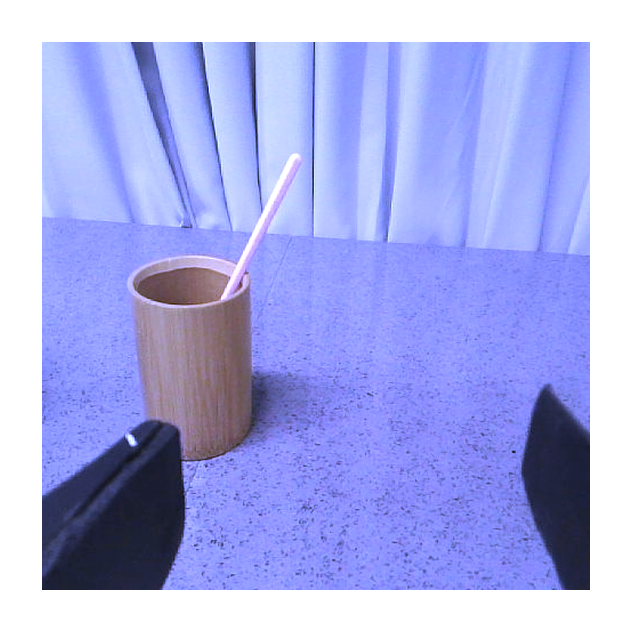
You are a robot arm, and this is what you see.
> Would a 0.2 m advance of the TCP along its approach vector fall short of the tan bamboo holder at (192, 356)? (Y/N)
Y
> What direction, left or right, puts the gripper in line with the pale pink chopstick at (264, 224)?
left
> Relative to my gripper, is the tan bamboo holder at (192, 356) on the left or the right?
left
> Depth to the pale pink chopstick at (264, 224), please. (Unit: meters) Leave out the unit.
0.382
